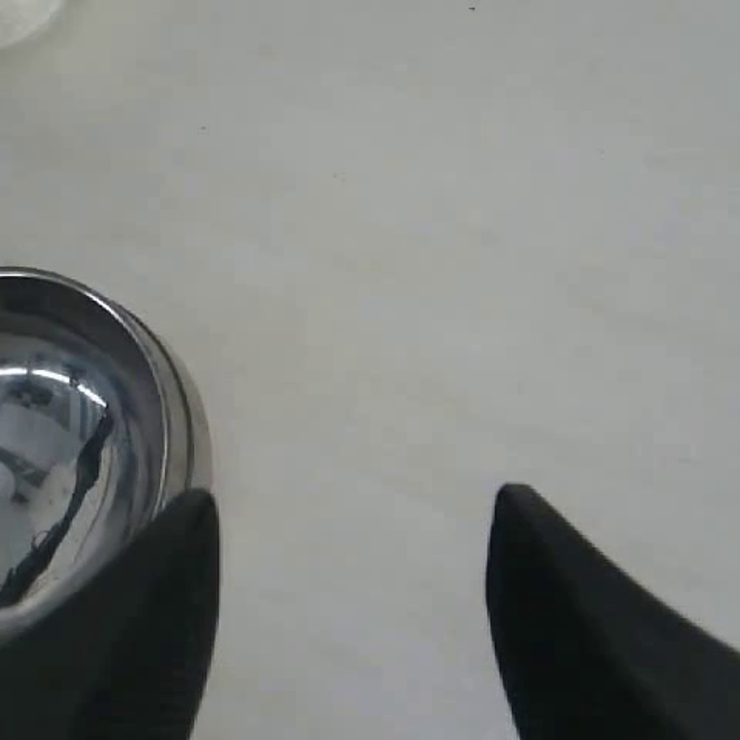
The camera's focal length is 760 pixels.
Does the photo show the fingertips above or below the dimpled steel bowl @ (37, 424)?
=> below
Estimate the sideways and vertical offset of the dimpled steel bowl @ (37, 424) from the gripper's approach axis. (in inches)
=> 4.5 in to the left and 2.2 in down
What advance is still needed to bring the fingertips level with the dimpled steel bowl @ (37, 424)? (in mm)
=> 150 mm
